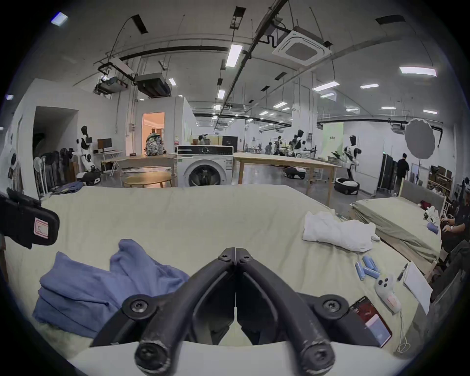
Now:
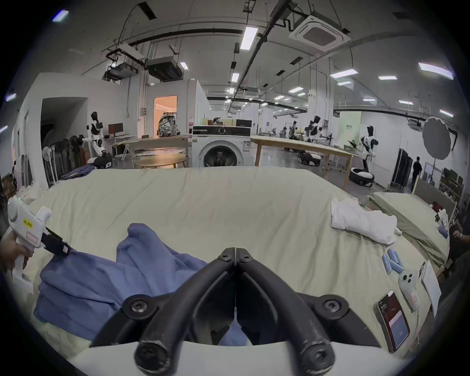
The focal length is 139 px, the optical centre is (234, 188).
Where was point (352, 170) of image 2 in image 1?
[337, 180]
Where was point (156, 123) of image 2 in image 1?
[144, 140]
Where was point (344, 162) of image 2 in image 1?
[329, 173]
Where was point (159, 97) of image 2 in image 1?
[147, 113]
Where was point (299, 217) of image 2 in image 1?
[271, 232]
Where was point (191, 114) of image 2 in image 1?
[177, 131]
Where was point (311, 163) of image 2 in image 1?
[296, 176]
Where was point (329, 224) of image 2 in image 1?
[301, 236]
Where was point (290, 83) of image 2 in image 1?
[275, 98]
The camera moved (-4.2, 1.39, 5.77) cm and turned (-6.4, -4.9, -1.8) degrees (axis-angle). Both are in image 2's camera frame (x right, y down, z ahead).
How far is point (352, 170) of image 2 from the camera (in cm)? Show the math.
In image 1: (337, 180)
Lens distortion: too large to triangulate
Estimated depth ≈ 275.6 cm
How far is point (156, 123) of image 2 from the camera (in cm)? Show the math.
In image 1: (144, 140)
Lens distortion: too large to triangulate
Estimated depth ≈ 554.2 cm
